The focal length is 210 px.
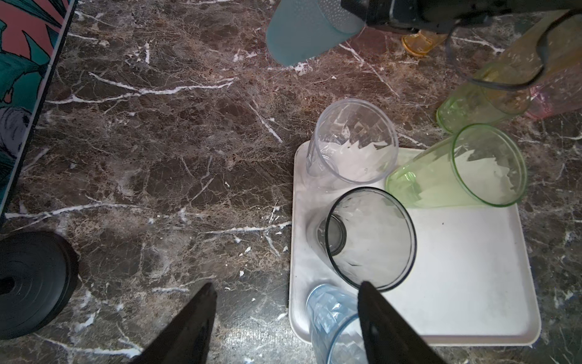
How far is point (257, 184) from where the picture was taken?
0.324m

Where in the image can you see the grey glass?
(369, 235)

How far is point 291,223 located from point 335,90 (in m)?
0.238

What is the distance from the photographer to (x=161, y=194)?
302mm

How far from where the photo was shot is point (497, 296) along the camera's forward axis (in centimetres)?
33.6

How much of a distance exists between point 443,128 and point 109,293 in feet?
1.912

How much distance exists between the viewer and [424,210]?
347 mm

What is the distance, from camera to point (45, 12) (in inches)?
13.67

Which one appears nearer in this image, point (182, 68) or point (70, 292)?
point (70, 292)

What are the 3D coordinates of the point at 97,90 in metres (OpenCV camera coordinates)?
(-0.312, -0.138, 0.319)

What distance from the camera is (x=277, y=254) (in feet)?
1.009

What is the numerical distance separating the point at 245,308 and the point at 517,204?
1.614ft

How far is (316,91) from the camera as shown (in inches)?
14.62

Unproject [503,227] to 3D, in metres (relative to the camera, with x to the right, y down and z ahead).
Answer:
(0.358, 0.071, 0.360)

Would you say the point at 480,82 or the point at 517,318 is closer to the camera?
the point at 480,82

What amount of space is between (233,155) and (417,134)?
0.332 metres

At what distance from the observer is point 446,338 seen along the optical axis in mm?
313

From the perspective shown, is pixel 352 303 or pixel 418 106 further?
pixel 418 106
